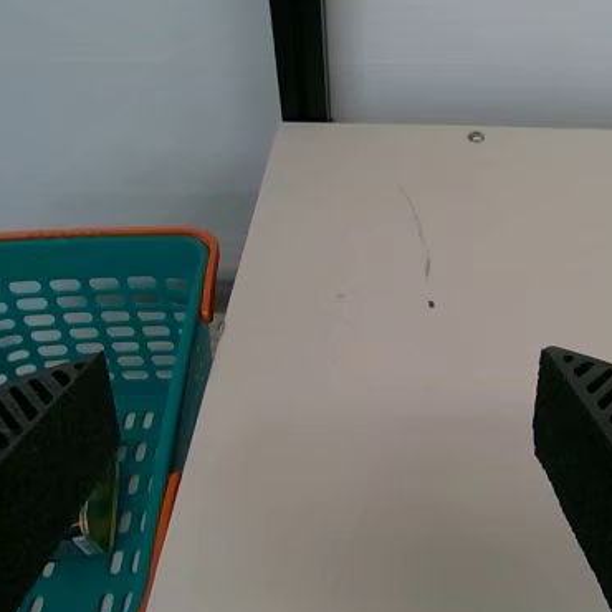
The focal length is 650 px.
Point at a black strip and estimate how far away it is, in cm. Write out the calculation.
Position in the image: (306, 17)
Edges: (275, 48), (324, 45)
Size in the image = √((324 − 275)² + (48 − 45)²) = 49 px
Real size ≈ 4.0 cm
Depth = focal length × real size ÷ size in the image = 650 × 4.0 ÷ 49 = 53.1 cm
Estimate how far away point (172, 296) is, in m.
0.567
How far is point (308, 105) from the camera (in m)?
0.558
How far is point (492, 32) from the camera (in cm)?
54.3
